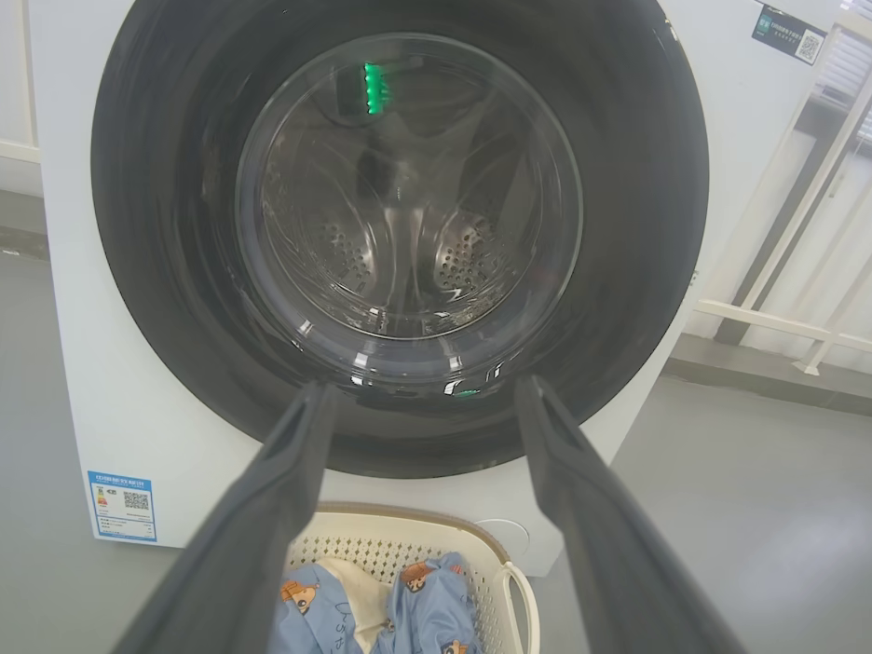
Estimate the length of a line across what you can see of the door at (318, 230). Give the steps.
Real size ≈ 47.4 cm
Edge pixels: (101, 230), (702, 230)
Apparent size = 702 − 101 = 601 px
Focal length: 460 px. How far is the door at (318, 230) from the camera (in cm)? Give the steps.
Depth = focal length × real size ÷ apparent size = 460 × 47.4 ÷ 601 = 36.3 cm
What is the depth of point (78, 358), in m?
0.423
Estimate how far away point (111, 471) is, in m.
0.489
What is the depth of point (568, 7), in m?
0.300
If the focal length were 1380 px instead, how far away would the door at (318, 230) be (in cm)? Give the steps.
Depth = focal length × real size ÷ apparent size = 1380 × 47.4 ÷ 601 = 108.8 cm
